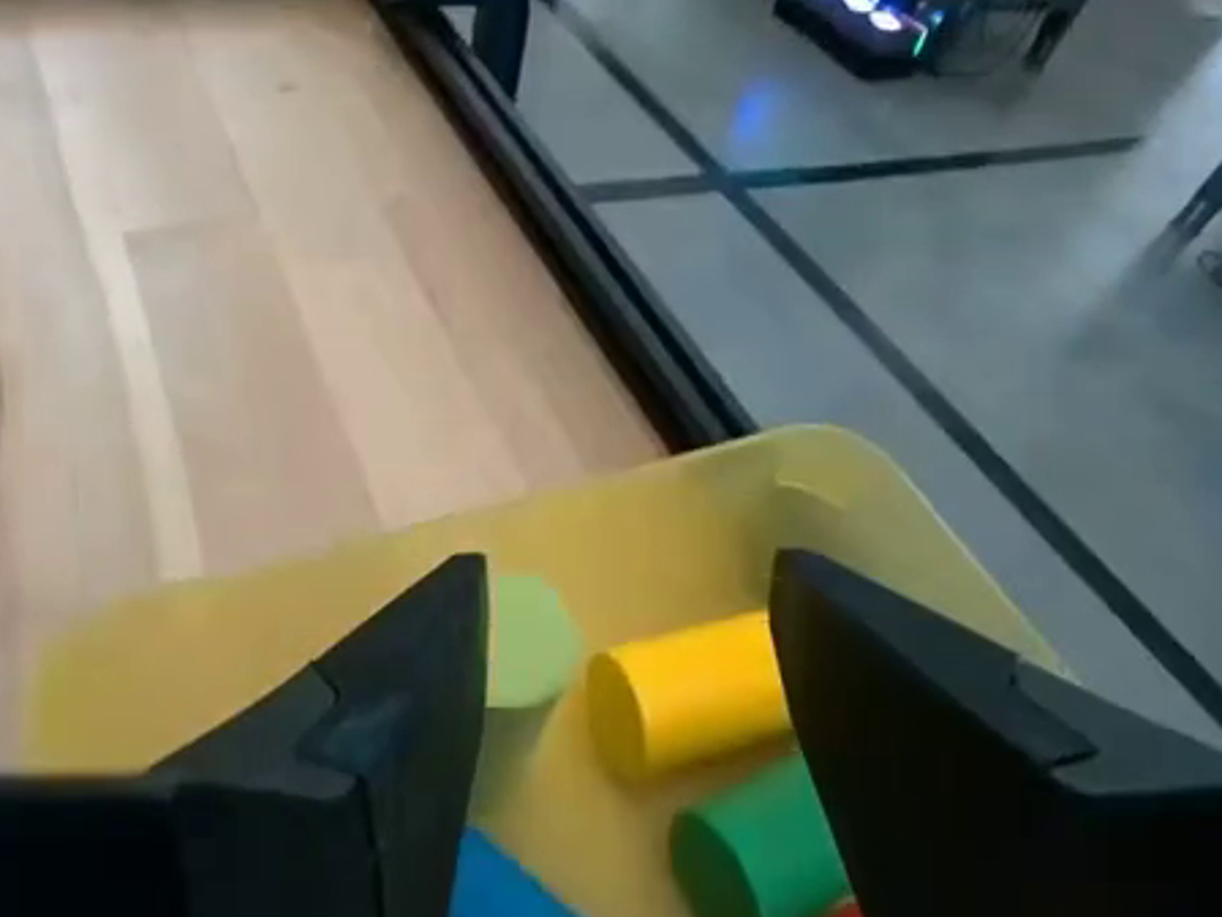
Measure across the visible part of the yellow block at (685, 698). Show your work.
Real size ≈ 3.3 cm
Edge pixels: (669, 631), (703, 766)
Size in the image = √((703 - 669)² + (766 - 631)²) = 139 px
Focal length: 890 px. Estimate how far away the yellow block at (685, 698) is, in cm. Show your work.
Depth = focal length · real size / size in the image = 890 · 3.3 / 139 = 21.1 cm
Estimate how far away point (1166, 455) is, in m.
1.845
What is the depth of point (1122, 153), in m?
2.905
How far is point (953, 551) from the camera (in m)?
0.200
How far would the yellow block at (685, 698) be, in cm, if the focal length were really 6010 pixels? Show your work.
Depth = focal length · real size / size in the image = 6010 · 3.3 / 139 = 142.7 cm
